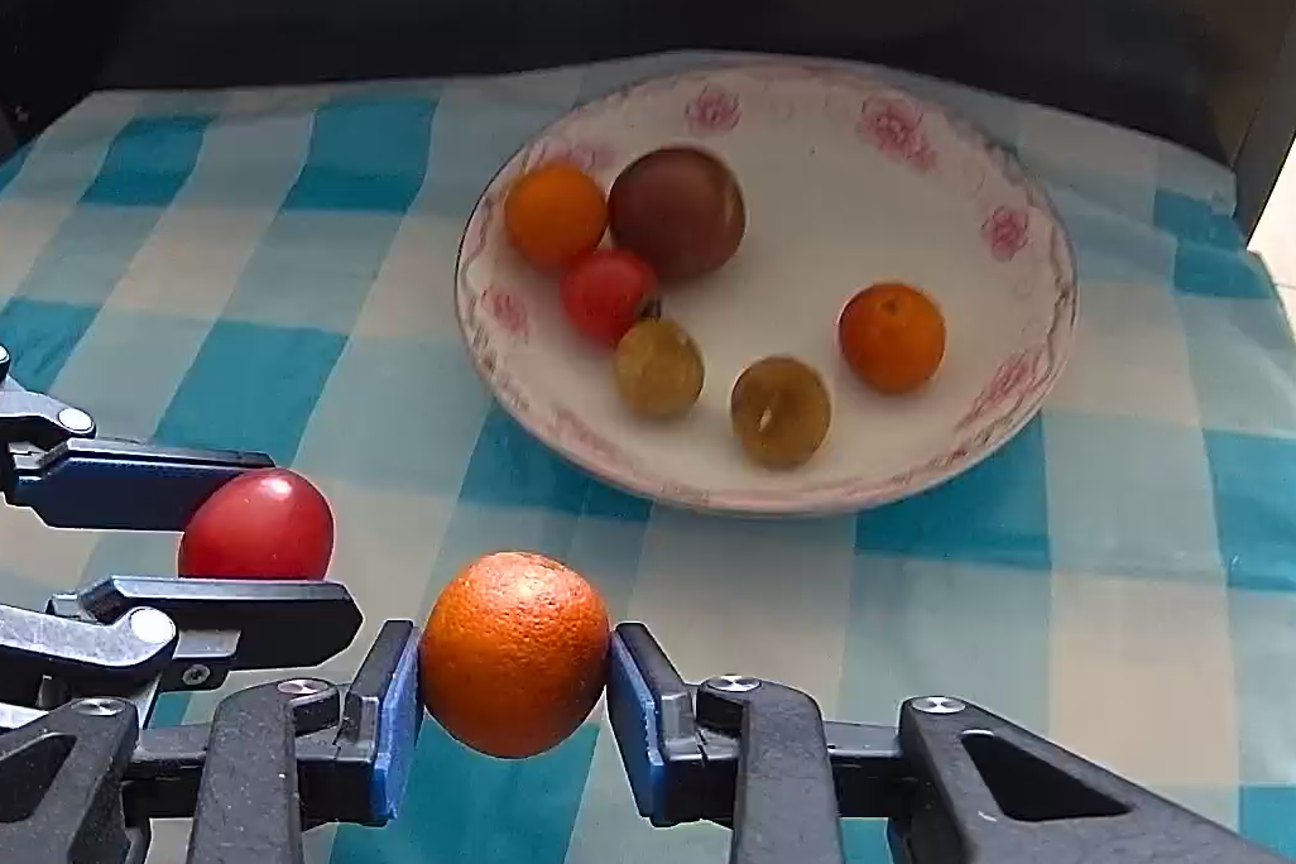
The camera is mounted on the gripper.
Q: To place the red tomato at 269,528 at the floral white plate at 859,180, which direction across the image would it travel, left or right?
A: Right.
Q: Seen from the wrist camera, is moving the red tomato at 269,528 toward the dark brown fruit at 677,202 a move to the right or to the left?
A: Right.
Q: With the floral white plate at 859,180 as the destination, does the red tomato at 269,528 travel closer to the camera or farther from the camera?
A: Farther.
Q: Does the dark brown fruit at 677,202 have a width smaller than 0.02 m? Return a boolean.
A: False
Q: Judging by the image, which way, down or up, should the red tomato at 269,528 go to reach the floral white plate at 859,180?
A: Up.
